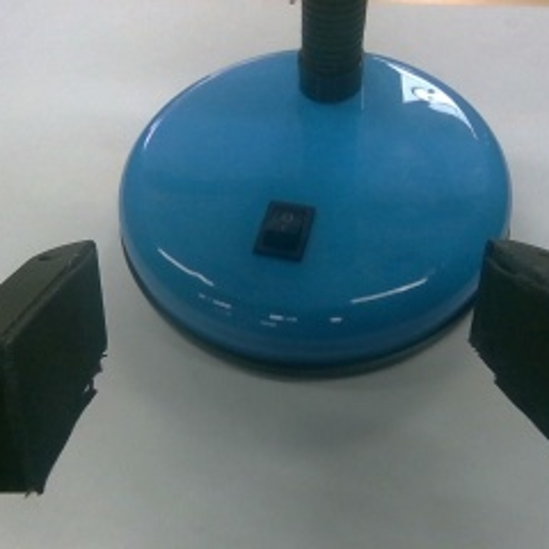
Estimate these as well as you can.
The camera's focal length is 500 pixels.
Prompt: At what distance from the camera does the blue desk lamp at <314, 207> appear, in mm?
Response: 164 mm

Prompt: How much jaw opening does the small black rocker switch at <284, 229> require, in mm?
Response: 15 mm

